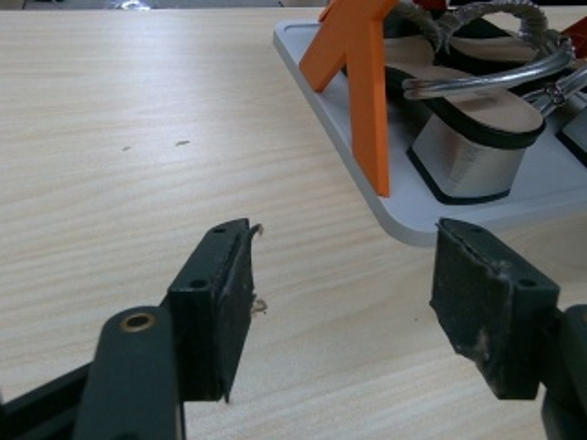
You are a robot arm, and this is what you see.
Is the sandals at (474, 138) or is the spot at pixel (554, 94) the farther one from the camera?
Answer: The spot at pixel (554, 94)
